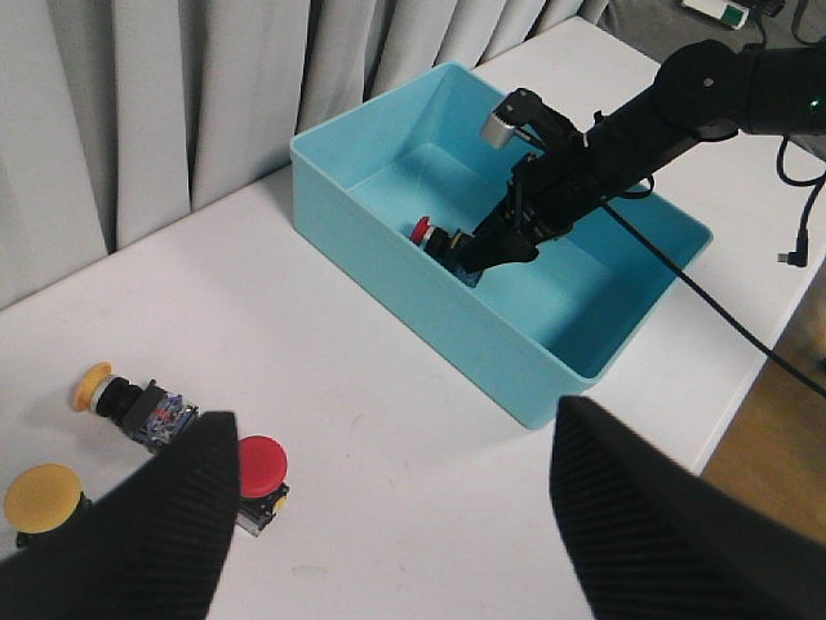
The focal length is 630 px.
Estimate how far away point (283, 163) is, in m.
0.645
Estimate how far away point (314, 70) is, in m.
0.584
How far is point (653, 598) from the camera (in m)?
0.080
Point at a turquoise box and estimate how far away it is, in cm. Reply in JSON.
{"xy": [529, 341], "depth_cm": 45.2}
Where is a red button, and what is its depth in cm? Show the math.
Pixel: (262, 457)
Edge pixels: (261, 435), (265, 495)
Size in the image = sqrt((265 - 261)^2 + (495 - 435)^2) = 60 px
Actual size: about 3.6 cm
Distance from the camera = focal length * actual size / size in the image = 630 * 3.6 / 60 = 37.8 cm
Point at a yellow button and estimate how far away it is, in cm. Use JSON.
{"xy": [44, 496], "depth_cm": 35.0}
